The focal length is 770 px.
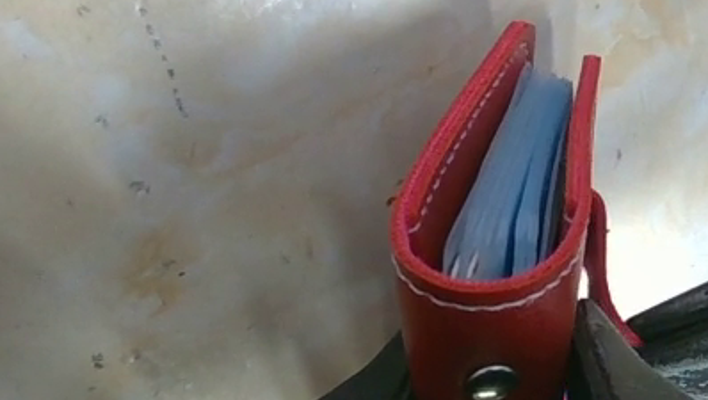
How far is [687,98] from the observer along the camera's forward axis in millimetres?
187

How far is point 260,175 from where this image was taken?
5.54 inches

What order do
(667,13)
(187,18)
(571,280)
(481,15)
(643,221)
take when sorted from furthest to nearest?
(643,221), (667,13), (481,15), (187,18), (571,280)

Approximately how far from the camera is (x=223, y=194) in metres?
0.139

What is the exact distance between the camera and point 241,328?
0.494 ft

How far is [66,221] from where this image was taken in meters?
0.129

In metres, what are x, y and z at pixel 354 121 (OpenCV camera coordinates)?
(0.001, -0.014, 0.145)

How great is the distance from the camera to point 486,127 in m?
0.122

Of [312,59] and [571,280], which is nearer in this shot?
[571,280]

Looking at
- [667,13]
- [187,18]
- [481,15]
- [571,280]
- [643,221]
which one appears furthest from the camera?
[643,221]

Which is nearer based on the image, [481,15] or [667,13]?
[481,15]

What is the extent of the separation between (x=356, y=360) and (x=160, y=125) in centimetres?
6.7

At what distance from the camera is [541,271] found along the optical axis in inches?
3.65

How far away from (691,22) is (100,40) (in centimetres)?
13.2

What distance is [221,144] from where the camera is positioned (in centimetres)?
13.5

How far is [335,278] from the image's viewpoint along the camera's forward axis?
0.512 feet

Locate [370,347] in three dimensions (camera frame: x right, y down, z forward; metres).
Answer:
(0.004, 0.032, 0.167)

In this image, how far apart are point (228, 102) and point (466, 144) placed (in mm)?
41

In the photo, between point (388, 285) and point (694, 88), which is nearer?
point (388, 285)

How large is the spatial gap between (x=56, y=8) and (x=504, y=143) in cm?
6.6

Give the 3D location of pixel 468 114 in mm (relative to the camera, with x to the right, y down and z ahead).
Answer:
(18, -13, 117)

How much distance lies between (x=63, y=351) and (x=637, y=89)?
0.132m
